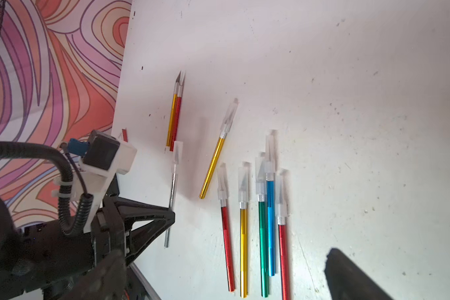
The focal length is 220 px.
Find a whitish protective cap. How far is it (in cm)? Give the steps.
Position in the image: (227, 120)
Opposite edges: (222, 137), (234, 99)
Apparent span = √((234 − 222)² + (137 − 99)²) = 40 px
True span ≈ 5.5 cm
Depth = focal length × true span / apparent span = 220 × 5.5 / 40 = 30.2 cm
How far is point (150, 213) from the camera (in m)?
0.288
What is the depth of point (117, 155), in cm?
24.3
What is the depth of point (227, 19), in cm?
35.4
